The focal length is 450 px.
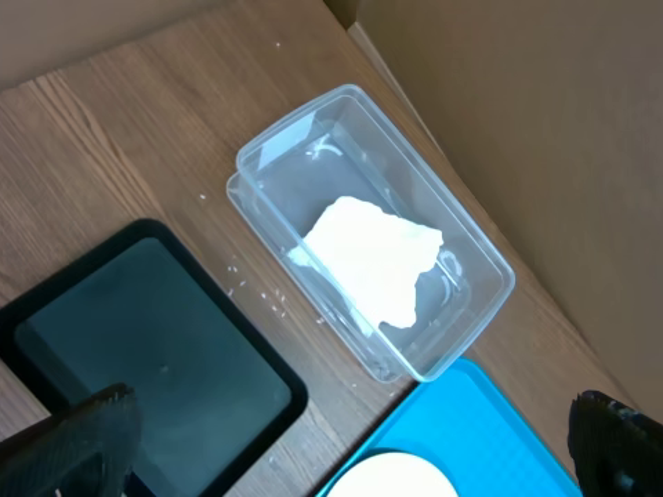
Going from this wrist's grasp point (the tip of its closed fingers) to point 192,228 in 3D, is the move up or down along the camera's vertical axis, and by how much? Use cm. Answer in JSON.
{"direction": "up", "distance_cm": 5.7}

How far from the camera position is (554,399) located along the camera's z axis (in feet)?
2.043

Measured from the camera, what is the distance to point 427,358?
1.833ft

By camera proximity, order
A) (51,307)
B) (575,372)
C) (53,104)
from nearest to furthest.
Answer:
(51,307) → (53,104) → (575,372)

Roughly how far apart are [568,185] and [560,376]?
0.931ft

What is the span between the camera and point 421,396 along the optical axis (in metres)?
0.561

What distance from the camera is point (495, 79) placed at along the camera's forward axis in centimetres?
55.7

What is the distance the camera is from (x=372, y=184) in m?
0.616

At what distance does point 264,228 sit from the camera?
548 millimetres

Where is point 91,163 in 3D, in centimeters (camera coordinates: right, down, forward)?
(-27.0, -9.6, 52.2)

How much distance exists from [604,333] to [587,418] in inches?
25.58

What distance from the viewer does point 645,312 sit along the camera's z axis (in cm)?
55.2

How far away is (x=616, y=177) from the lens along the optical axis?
0.492 m

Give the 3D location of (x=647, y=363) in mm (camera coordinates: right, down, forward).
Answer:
(441, 161, 594)

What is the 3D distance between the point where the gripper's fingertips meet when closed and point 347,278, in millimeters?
444

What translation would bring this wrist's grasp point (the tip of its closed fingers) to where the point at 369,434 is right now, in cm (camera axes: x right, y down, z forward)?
(4.1, 18.8, 43.7)

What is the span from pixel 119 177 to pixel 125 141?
0.151 feet

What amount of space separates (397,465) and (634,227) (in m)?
0.397

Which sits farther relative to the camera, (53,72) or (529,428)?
(529,428)

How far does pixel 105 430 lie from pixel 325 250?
46.3 centimetres

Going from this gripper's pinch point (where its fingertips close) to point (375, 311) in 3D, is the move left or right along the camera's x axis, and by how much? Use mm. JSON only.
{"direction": "right", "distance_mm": 48}

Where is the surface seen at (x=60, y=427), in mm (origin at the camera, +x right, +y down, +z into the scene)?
(-43, 29, 74)

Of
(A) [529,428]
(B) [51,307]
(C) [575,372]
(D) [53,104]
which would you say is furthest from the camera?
(C) [575,372]

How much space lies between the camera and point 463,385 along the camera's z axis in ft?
1.911

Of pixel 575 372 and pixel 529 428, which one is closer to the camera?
pixel 529 428

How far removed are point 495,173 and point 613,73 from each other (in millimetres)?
215

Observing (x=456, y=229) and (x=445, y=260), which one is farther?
(x=445, y=260)
